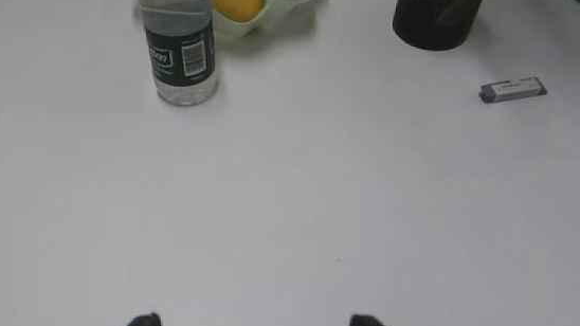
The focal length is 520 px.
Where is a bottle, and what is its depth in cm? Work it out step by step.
Position in the image: (176, 8)
Edge pixels: (147, 43), (213, 37)
Size in pixels = √((213 − 147)² + (43 − 37)²) = 66 px
True size ≈ 5.4 cm
Depth = focal length × true size / size in pixels = 520 × 5.4 / 66 = 42.5 cm
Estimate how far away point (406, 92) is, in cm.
48.7
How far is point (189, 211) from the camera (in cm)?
40.0
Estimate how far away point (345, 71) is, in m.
0.50
